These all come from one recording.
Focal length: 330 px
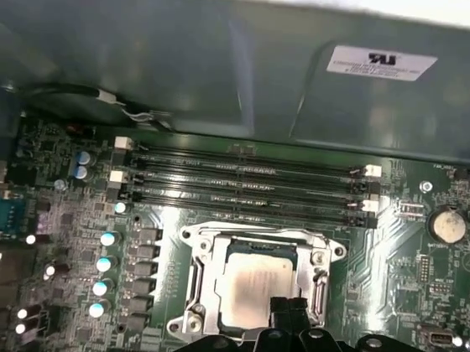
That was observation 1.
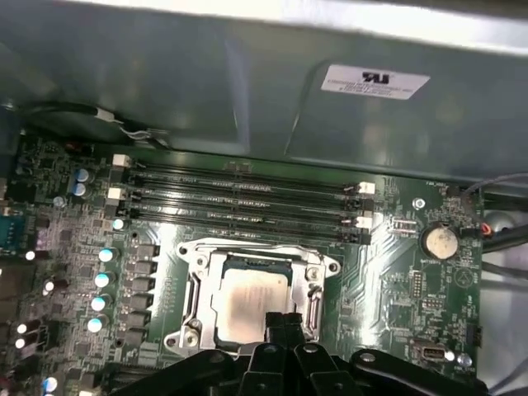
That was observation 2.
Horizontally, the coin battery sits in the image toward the right.
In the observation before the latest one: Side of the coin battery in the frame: right.
